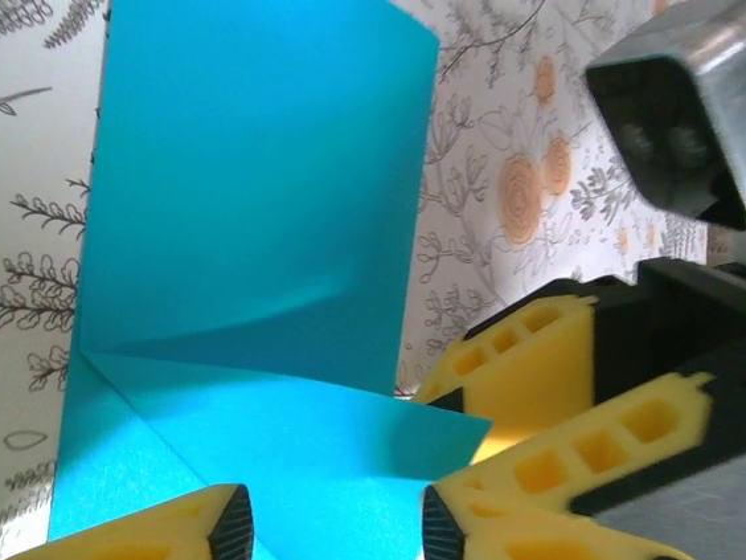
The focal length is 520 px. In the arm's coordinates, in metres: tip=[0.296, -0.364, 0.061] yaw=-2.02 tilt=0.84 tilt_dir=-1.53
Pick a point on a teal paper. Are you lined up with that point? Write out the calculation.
Teal paper: at (262, 131)
Going straight down, the gripper lands at: (212, 451)
Offset right in the picture ≈ 0.016 m
Offset up in the picture ≈ 0.078 m
Picture right, in the arm's axes = (cos(yaw), sin(yaw)) = (cos(-2.02), sin(-2.02)) = (-0.434, -0.901)
Picture up, in the arm's axes = (-sin(yaw), cos(yaw)) = (0.901, -0.434)
Move = offset right * picture right + offset up * picture up = 0.016 * (-0.434, -0.901) + 0.078 * (0.901, -0.434) = (0.063, -0.048) m
Target = tip + move = (0.296, -0.364) + (0.063, -0.048) = (0.359, -0.412) m
Length of the move = sqrt(0.063^2 + (-0.048)^2) = 0.079 m
Lined up (within 0.02 m)? 0.079 >= 0.02, so no
